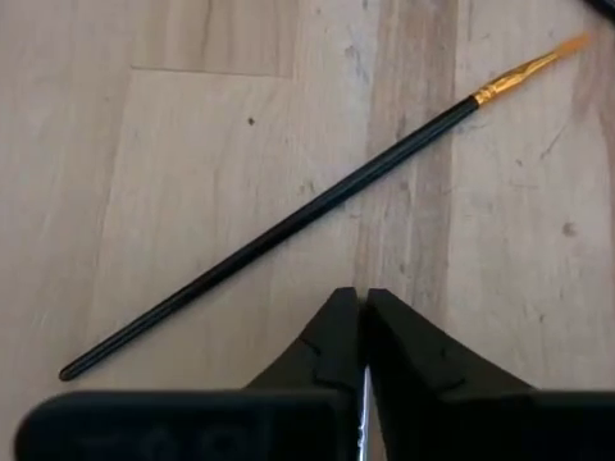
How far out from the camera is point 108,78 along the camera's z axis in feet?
0.393

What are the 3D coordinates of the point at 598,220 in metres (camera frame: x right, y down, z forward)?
(0.079, -0.003, 0.108)

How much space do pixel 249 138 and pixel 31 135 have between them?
6.2 cm

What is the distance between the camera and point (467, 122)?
11.4cm

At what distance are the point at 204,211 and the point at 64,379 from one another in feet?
0.183

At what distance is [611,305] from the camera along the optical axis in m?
0.104

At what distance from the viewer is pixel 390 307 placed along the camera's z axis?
89mm

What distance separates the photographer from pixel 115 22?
123 millimetres

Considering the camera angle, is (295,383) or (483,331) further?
(483,331)

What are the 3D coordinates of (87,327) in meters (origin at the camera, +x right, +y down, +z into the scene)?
(-0.058, 0.025, 0.109)

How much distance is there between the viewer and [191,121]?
11.7 cm

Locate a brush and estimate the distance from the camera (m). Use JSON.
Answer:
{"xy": [290, 224], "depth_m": 0.110}

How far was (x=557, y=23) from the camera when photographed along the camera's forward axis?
117 mm

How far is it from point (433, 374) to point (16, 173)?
120 mm

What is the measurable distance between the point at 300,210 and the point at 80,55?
8.0cm

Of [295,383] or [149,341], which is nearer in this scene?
[295,383]

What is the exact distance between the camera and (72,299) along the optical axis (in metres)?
0.111
